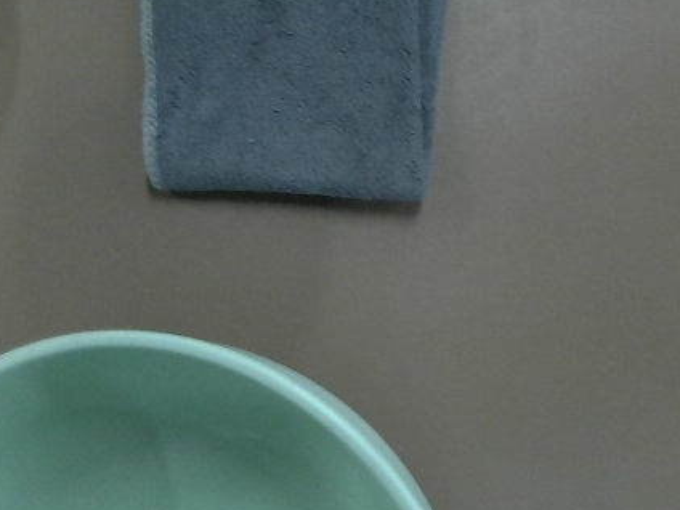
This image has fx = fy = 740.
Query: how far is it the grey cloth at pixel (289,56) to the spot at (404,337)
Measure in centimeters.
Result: about 13.1 cm
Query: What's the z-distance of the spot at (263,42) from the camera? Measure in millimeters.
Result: about 320 mm
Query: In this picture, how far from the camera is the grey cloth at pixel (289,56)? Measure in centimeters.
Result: about 31.8 cm
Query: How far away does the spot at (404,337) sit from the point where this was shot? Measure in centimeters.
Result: about 32.7 cm
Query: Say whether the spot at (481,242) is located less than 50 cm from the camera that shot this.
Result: yes
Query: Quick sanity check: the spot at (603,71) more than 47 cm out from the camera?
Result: no
